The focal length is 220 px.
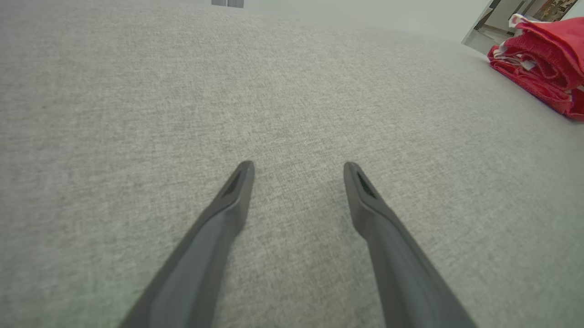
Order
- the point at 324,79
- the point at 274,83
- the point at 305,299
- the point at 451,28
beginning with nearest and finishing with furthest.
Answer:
the point at 305,299, the point at 274,83, the point at 324,79, the point at 451,28

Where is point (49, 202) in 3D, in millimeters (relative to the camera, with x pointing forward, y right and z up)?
(72, -84, -16)

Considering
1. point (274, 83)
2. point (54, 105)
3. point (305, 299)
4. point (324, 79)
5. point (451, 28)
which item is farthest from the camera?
point (451, 28)

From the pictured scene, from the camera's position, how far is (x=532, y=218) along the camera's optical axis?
5.13 inches

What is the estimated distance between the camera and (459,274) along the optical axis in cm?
9.5

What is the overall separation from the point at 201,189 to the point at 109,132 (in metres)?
0.050

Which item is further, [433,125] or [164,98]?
[433,125]

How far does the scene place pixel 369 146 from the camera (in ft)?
0.426

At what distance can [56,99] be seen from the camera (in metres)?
0.100

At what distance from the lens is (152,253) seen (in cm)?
7.1

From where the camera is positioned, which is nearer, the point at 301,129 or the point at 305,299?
the point at 305,299

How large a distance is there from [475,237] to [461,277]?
26mm

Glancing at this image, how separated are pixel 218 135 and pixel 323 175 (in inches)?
2.16

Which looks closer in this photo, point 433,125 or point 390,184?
point 390,184

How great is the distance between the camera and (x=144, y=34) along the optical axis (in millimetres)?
156

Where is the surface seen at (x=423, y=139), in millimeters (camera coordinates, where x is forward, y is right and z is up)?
(148, 88, 12)

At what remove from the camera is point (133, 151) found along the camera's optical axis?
92mm

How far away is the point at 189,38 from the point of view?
0.544 ft

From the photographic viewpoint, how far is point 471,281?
9.4 cm

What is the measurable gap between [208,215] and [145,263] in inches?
0.98

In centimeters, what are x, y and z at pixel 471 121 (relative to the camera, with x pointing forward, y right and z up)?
(18.6, 15.3, 3.0)

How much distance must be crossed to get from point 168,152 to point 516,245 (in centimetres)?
18.3

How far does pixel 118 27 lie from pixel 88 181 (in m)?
0.139
